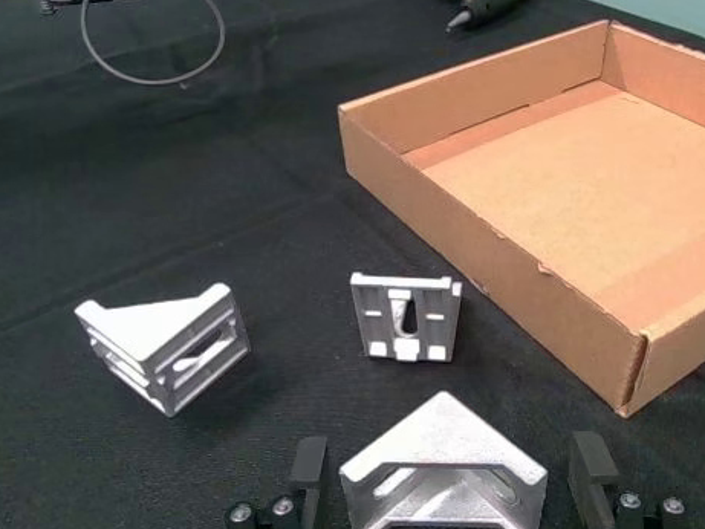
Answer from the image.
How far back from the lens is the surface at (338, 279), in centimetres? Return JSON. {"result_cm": 27.3}
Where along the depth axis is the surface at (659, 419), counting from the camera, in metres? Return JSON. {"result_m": 0.202}
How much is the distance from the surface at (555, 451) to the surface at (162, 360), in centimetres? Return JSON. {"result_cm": 13.5}
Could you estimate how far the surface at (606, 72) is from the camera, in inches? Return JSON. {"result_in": 15.5}
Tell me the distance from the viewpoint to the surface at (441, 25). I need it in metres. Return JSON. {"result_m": 0.503}
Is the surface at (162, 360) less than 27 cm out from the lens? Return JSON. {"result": true}
